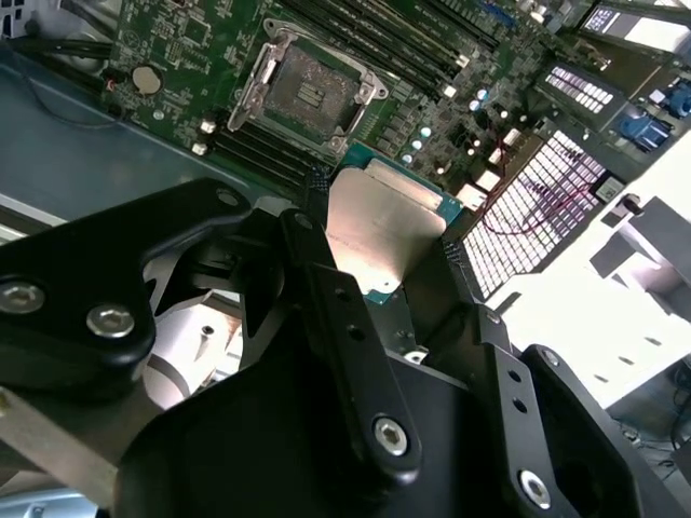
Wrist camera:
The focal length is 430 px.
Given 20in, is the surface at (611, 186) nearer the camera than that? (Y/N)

Y.

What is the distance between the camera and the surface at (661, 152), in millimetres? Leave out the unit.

200

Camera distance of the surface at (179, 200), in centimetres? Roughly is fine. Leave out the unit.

10

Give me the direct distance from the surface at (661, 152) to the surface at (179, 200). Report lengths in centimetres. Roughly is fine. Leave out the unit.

22

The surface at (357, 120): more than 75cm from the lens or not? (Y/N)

N.

